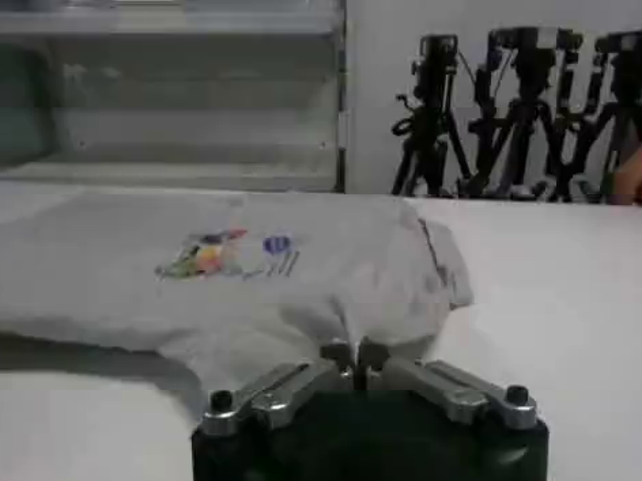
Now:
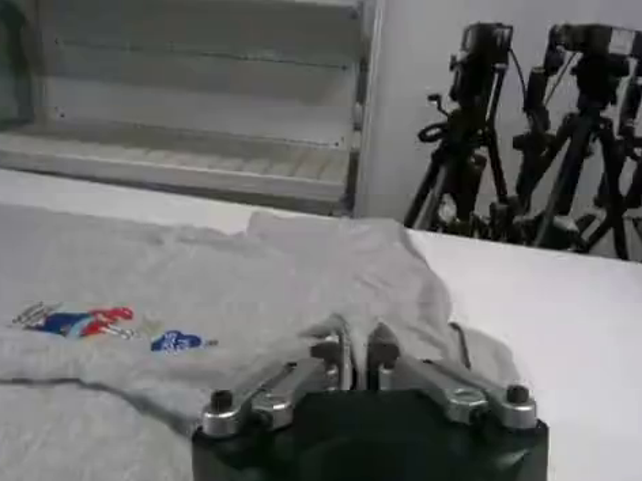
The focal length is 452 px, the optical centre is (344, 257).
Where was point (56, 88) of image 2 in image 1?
[76, 121]
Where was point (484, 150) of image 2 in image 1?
[446, 136]
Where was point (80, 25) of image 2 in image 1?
[93, 64]
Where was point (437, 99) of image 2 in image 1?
[404, 99]
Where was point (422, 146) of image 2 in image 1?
[396, 138]
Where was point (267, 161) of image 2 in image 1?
[267, 164]
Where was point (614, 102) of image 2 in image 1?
[547, 87]
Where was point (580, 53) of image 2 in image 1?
[516, 50]
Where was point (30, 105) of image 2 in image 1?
[53, 138]
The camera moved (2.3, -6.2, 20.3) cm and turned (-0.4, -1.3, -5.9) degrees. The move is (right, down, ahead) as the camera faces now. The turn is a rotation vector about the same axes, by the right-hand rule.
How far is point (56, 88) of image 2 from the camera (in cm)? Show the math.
Same point in image 1: (76, 121)
Lens distortion: small
With the camera's turn undone = (76, 121) rotated by (0.4, 1.3, 5.9) degrees = (104, 93)
Disparity in x = 104 - 56 = 48 px
Pixels from centre = 104 - 344 = -240 px
Depth = (focal length × move right - pixels from centre × move ahead) / disparity = (452 × 2.3 - (-240) × 20.3) / 48 = (1039.6 - (-4872)) / 48 = 5911.6 / 48 = 123.2 cm
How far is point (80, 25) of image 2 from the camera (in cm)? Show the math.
Same point in image 1: (93, 64)
Lens distortion: small
With the camera's turn undone = (93, 64) rotated by (0.4, 1.3, 5.9) degrees = (126, 38)
Disparity in x = 126 - 80 = 46 px
Pixels from centre = 126 - 344 = -218 px
Depth = (focal length × move right - pixels from centre × move ahead) / disparity = (452 × 2.3 - (-218) × 20.3) / 46 = (1039.6 - (-4425.4)) / 46 = 5465 / 46 = 118.8 cm
